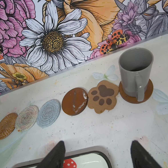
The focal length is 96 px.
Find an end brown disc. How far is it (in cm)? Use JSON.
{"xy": [128, 99], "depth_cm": 31.9}
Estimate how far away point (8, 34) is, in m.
0.378
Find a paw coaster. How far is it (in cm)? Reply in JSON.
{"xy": [102, 96], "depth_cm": 35.4}
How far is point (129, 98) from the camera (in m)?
0.318
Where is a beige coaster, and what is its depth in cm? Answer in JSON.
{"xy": [26, 118], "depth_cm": 40.9}
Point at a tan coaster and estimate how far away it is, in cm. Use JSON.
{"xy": [6, 126], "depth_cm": 42.4}
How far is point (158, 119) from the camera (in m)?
0.270
